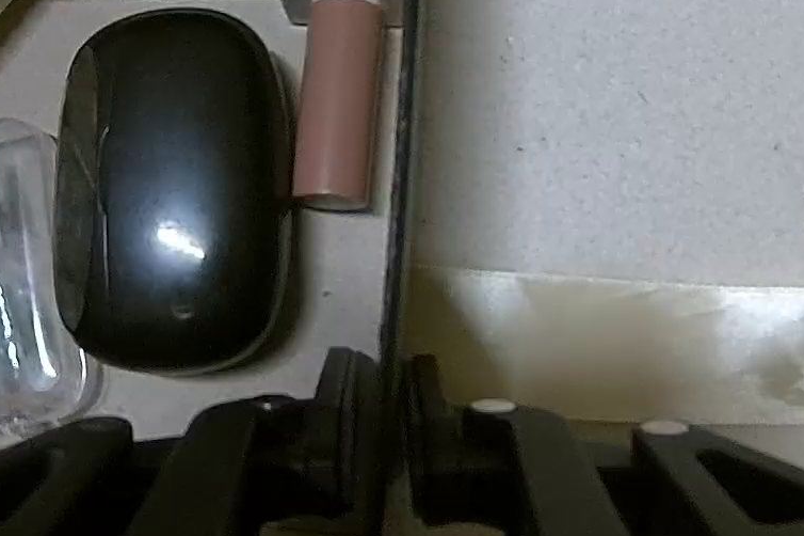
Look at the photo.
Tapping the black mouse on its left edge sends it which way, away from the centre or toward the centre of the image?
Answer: toward the centre
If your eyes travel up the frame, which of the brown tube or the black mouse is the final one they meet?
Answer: the brown tube
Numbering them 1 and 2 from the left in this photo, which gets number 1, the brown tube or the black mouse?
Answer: the black mouse
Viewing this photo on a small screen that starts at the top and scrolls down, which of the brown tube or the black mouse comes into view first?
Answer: the brown tube
